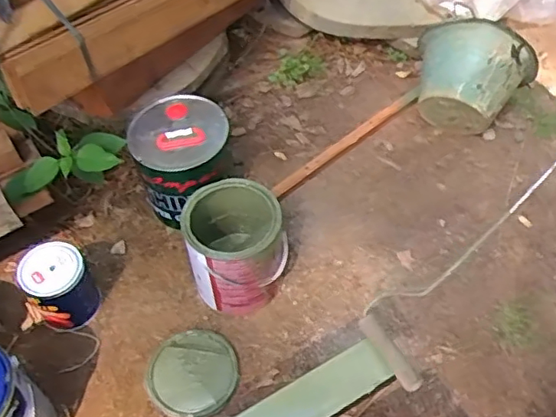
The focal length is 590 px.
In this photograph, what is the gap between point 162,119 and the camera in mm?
1110

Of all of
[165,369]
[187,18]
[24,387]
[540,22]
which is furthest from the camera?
[540,22]

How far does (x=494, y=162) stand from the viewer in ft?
4.23

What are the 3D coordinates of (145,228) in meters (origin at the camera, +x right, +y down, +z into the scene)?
(-0.270, 0.040, 1.203)

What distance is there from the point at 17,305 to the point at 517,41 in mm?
1113

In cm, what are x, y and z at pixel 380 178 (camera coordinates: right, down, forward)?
(21.9, -6.5, 126.2)

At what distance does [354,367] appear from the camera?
28.01 inches

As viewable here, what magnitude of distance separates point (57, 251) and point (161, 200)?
21.6cm

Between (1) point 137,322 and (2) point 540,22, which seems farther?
(2) point 540,22

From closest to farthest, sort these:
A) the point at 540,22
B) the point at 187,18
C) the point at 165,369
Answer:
the point at 165,369, the point at 187,18, the point at 540,22

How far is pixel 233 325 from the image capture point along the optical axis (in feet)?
3.50

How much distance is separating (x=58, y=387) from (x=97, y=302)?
0.16 m

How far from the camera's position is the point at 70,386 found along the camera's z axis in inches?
39.91

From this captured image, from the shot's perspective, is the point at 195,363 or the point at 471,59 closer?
the point at 195,363

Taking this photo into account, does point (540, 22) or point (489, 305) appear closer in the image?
point (489, 305)

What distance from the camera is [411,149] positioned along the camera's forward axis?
128.6 cm

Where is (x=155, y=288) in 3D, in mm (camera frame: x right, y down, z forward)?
(-231, 151, 1112)

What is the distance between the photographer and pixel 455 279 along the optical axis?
1.11 metres

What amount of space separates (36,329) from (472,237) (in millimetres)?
848

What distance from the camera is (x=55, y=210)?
120.1 cm

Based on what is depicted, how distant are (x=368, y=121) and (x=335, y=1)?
32.8cm

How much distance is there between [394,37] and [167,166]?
27.62 inches

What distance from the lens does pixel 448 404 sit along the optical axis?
960 mm
